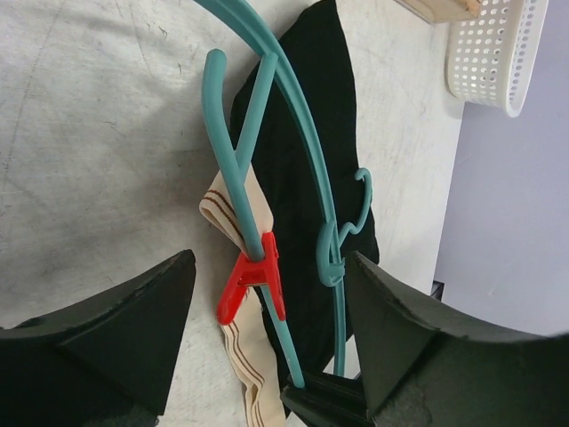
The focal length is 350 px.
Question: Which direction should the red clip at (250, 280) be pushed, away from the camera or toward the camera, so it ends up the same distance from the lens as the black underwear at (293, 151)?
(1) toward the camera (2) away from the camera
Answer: 2

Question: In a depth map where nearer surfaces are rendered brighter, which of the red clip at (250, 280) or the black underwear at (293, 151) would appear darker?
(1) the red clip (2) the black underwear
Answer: 2

